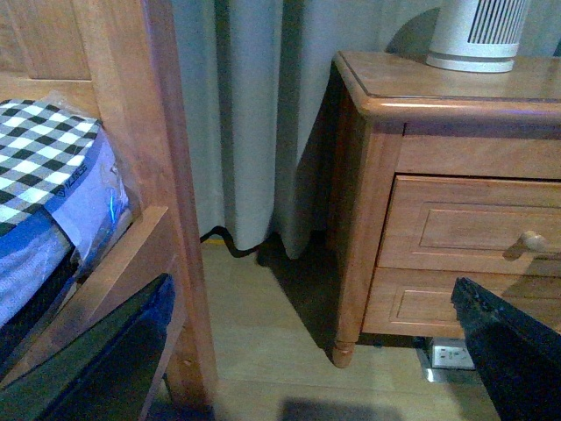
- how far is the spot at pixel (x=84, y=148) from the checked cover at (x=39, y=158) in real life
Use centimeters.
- roughly 3.1 cm
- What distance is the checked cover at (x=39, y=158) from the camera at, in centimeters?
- roughly 25.3 cm
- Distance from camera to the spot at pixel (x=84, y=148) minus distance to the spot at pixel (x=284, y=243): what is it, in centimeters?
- roughly -63.6 cm
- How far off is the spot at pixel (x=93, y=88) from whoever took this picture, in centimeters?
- roughly 30.8 cm
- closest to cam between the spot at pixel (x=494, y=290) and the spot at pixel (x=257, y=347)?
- the spot at pixel (x=494, y=290)
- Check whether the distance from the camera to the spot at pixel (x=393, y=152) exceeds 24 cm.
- yes
